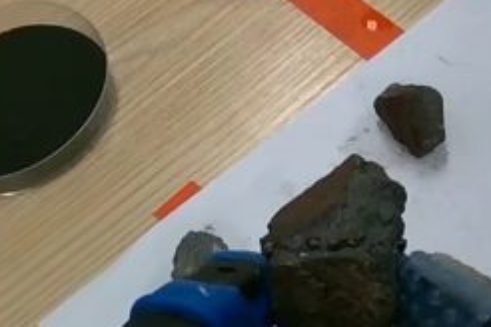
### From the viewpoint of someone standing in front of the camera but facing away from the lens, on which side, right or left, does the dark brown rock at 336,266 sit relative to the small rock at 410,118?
left

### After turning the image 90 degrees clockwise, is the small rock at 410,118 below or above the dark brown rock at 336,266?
below

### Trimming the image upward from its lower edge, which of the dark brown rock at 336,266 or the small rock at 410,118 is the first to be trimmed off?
the dark brown rock

